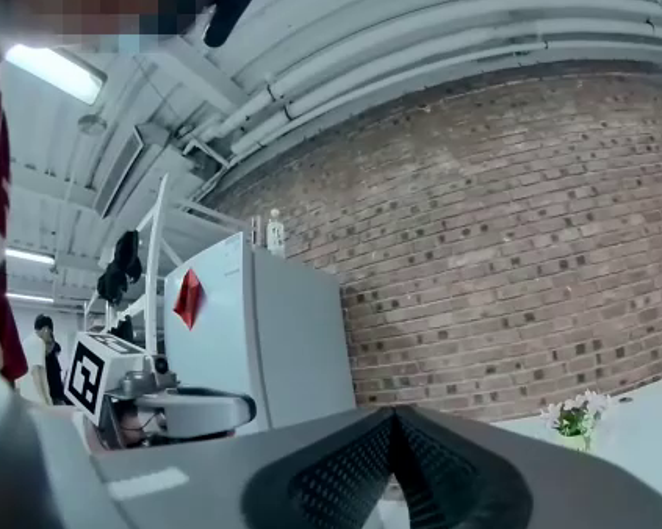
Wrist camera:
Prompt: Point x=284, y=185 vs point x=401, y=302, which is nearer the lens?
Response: point x=401, y=302

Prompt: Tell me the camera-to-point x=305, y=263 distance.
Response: 132.5 cm

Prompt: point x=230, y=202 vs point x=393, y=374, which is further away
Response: point x=230, y=202

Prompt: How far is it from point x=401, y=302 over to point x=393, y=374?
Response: 32.1 cm

